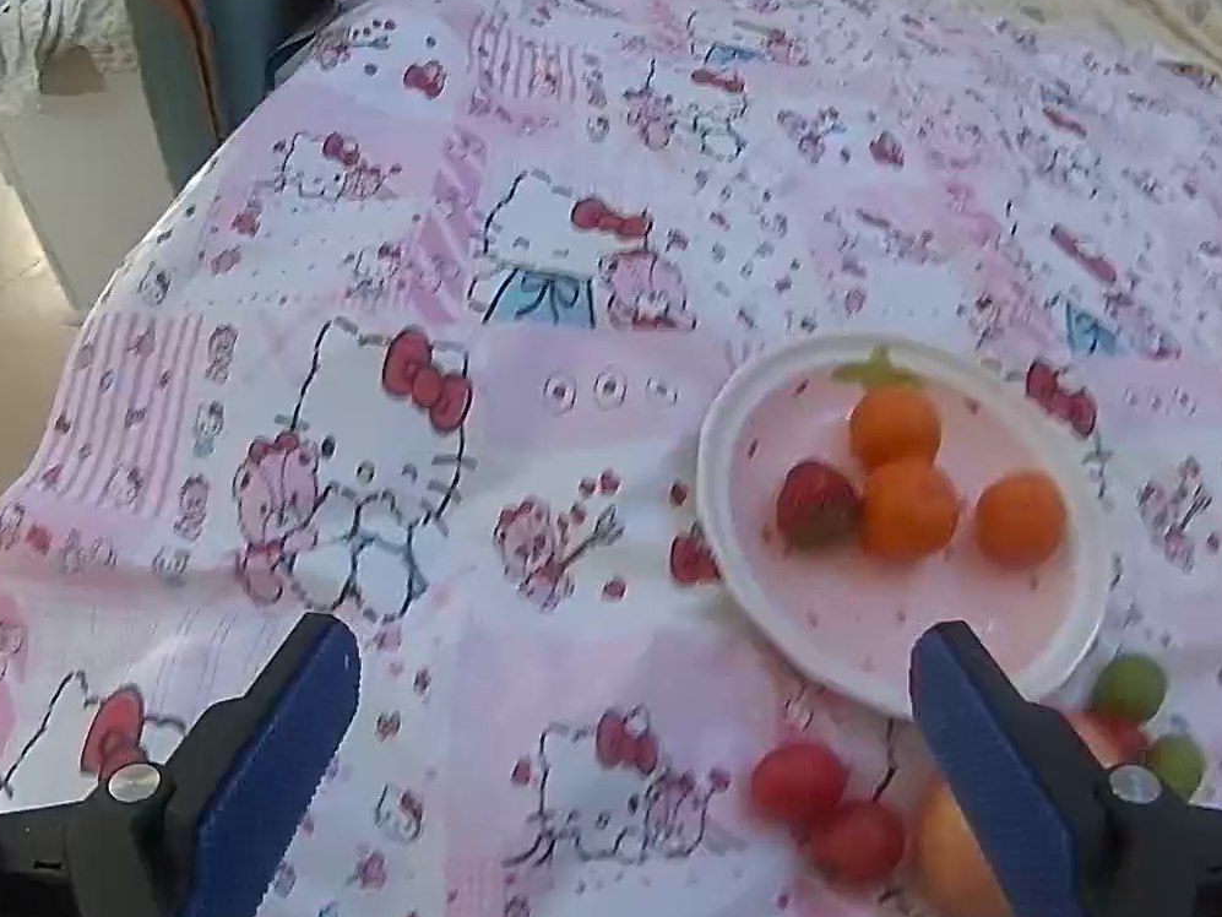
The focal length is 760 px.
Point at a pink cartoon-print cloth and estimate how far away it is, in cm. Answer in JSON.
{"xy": [413, 361], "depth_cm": 31.4}
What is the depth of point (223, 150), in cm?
35.3
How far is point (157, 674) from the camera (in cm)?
21.4
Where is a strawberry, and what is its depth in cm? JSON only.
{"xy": [814, 499], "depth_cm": 29.6}
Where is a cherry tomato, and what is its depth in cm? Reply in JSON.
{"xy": [794, 781], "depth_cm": 22.5}
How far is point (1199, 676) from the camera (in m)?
0.267
